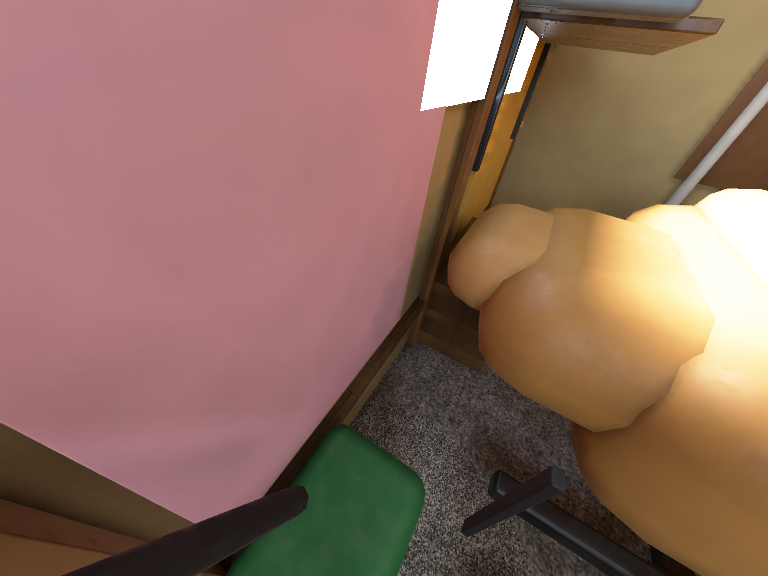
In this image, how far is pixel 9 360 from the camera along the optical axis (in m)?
0.185

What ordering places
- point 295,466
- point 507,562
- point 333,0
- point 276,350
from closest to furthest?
point 333,0, point 276,350, point 295,466, point 507,562

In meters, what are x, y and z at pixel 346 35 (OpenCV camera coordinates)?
(-0.043, -0.291, 0.315)

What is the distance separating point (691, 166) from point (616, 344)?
2.055 m

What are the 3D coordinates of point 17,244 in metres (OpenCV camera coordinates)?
(-0.225, -0.027, 0.167)

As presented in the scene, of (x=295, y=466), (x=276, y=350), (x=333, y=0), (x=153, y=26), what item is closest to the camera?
(x=153, y=26)

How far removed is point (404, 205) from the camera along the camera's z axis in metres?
0.676

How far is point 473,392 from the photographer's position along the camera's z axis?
1586 mm

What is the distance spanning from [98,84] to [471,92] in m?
0.836

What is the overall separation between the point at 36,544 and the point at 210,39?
451 mm

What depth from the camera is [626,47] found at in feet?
3.718

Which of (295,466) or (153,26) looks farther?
(295,466)

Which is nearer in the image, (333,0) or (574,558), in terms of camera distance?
(333,0)

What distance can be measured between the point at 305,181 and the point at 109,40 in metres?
0.199

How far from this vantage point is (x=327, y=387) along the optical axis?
0.735 m

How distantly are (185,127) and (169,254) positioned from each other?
10.8cm

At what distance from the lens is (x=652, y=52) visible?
1172mm

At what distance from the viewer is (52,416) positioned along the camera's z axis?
220 mm

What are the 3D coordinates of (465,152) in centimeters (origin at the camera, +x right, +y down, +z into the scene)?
(29.8, -49.6, 99.8)

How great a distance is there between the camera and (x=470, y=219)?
1.691 metres

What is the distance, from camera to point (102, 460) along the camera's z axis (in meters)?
0.271

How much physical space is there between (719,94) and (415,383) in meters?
2.439
